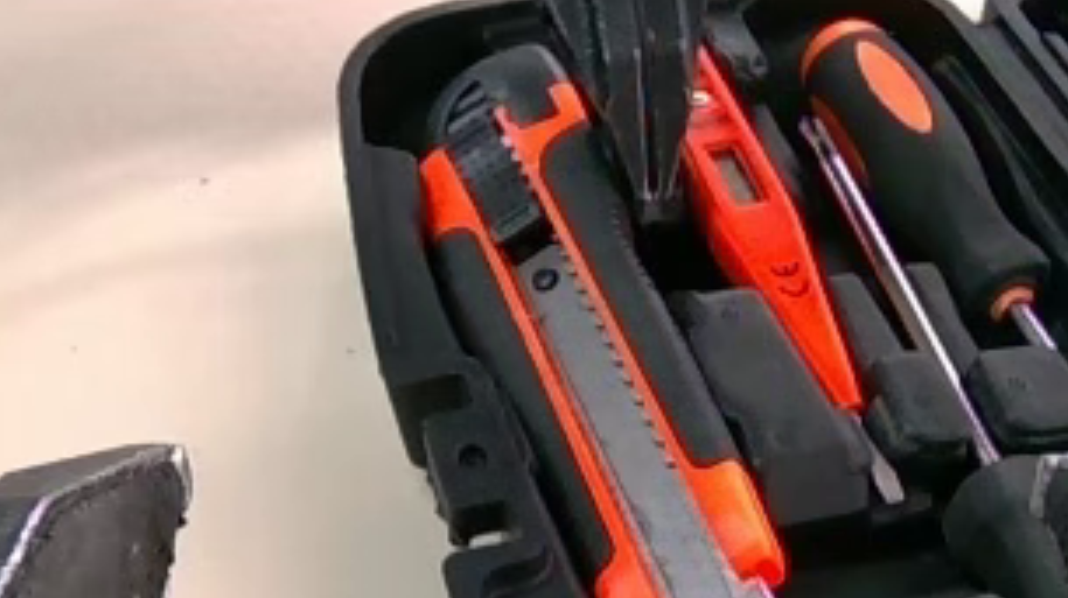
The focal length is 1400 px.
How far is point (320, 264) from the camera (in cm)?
27.8
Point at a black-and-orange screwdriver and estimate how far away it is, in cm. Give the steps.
Pixel: (877, 106)
Opposite edges: (888, 224), (979, 166)
Size in the image = √((979 - 888)² + (224 - 166)²) = 108 px
True size ≈ 2.1 cm
Depth = focal length · true size / size in the image = 1400 · 2.1 / 108 = 27.2 cm
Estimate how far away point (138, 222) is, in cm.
28.3
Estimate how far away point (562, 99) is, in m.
0.27
